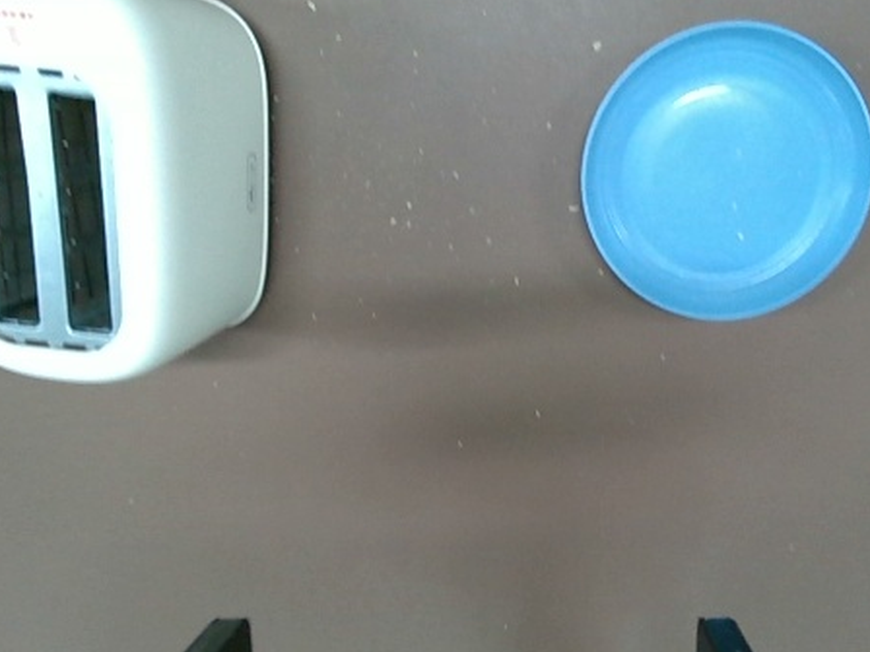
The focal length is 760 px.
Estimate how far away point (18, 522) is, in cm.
64.8
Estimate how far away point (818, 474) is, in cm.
59.9
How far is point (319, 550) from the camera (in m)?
0.64
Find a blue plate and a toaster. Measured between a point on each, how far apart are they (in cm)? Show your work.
Blue plate: pixel (733, 146), depth ≈ 52.1 cm
Toaster: pixel (94, 103), depth ≈ 41.6 cm
Offset in the image plane ≈ 38.4 cm
Depth offset = 52.1 − 41.6 = 10.5 cm
Total distance = √(offset in the image plane² + depth offset²) = √(38.4² + 10.5²) = 39.8 cm
